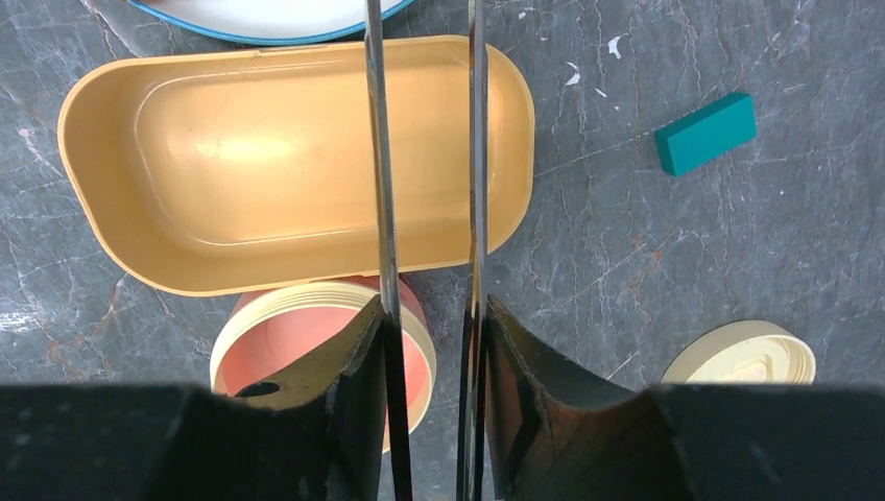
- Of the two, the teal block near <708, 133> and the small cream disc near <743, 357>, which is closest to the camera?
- The teal block is in front.
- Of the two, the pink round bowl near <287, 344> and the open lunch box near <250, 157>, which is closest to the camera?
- The open lunch box is in front.
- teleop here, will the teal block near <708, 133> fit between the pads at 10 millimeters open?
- No.
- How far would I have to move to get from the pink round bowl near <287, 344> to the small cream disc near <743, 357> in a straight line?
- Around 32.4 centimeters, point to point.
